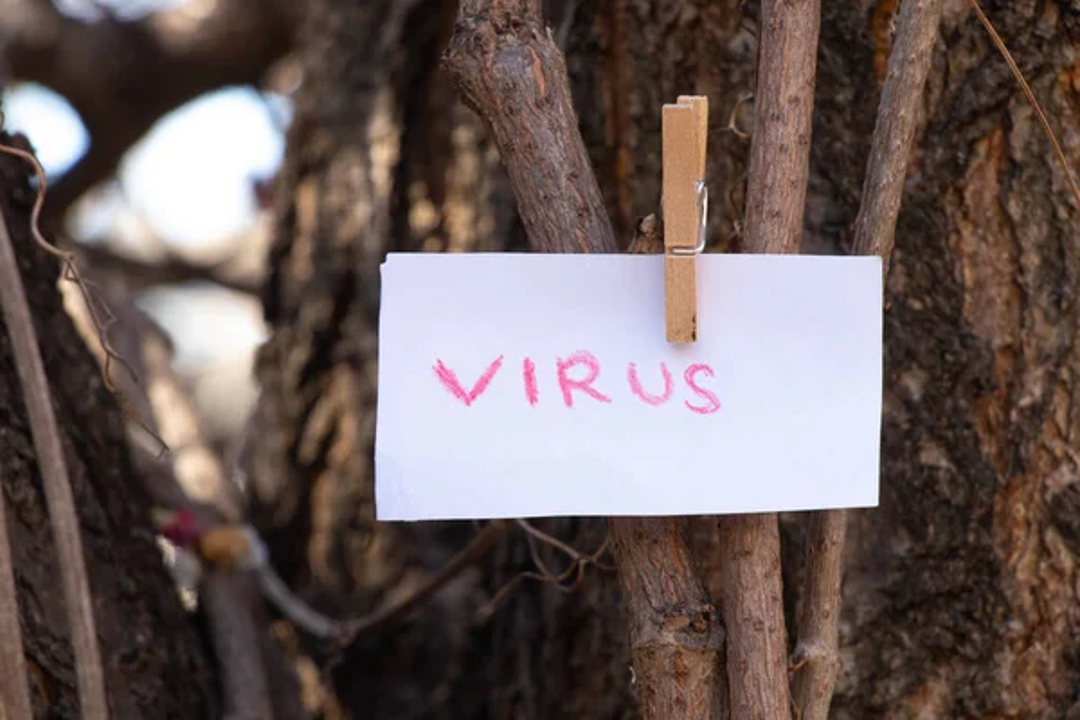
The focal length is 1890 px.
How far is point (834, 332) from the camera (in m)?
0.581
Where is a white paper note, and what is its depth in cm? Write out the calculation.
Pixel: (621, 387)
Edge pixels: (380, 391), (881, 384)
Apparent size = sqrt((881 - 380)**2 + (391 - 384)**2) = 501 px
Actual size ~ 15.1 cm
Distance = focal length * actual size / apparent size = 1890 * 15.1 / 501 = 57.0 cm
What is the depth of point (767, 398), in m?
0.575
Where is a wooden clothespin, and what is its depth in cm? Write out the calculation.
Pixel: (684, 209)
Edge pixels: (681, 341), (686, 96)
Apparent size = sqrt((686 - 681)**2 + (341 - 96)**2) = 245 px
Actual size ~ 7.1 cm
Distance = focal length * actual size / apparent size = 1890 * 7.1 / 245 = 54.8 cm
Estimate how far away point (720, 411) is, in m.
0.572
